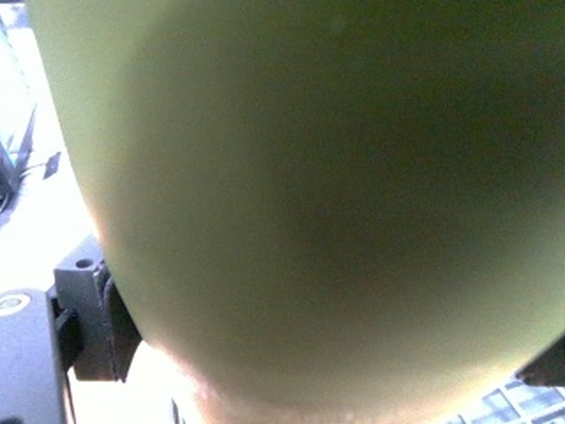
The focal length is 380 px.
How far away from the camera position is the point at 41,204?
1247mm

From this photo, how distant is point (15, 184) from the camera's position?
1.271 metres

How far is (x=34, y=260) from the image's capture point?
1.059 feet

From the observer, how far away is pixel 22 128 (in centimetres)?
143.9

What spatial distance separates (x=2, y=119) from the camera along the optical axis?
126.6 cm

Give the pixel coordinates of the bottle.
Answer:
(348,202)

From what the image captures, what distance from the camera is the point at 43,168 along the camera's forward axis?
1.394 metres

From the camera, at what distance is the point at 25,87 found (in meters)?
1.540

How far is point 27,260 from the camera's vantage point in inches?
12.63
